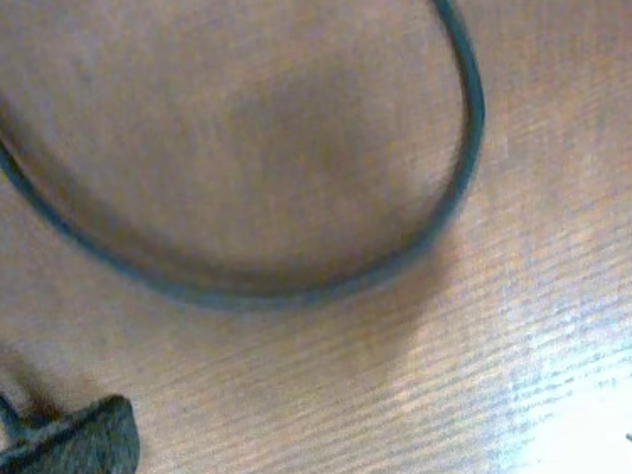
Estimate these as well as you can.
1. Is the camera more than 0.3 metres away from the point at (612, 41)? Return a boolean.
false
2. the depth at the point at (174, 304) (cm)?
Roughly 15.2 centimetres from the viewpoint.
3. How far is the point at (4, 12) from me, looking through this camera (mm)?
The point at (4, 12) sits about 159 millimetres away.
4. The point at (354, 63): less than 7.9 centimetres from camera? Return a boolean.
false
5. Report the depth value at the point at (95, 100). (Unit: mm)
That's 156 millimetres.
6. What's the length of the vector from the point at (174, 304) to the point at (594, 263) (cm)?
Straight line: 11.3 centimetres.
